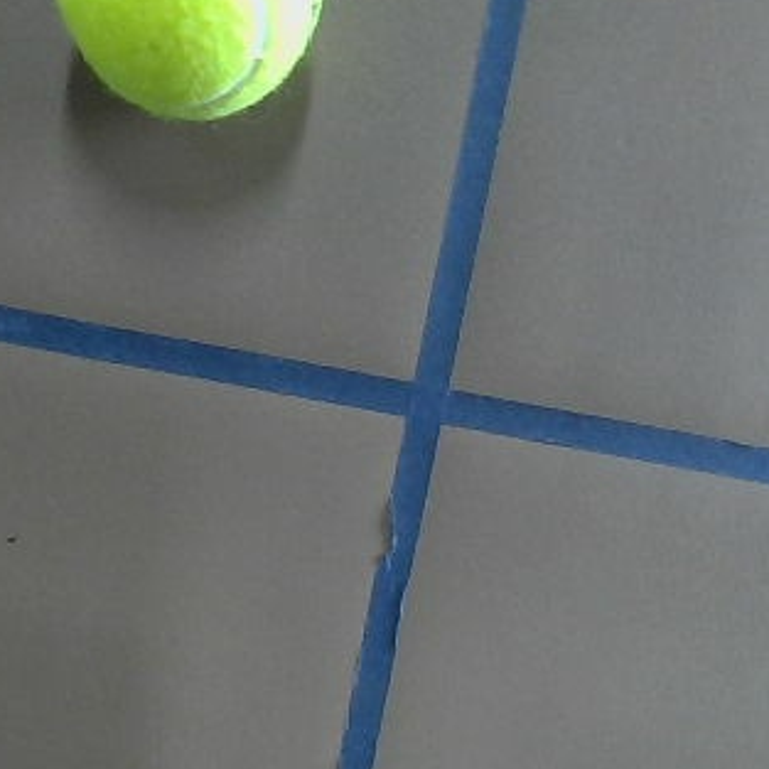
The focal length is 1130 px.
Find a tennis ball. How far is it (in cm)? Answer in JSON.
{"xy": [192, 30], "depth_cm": 26.1}
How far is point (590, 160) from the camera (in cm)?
31.9
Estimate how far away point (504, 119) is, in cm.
31.9
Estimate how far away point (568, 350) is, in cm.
32.3
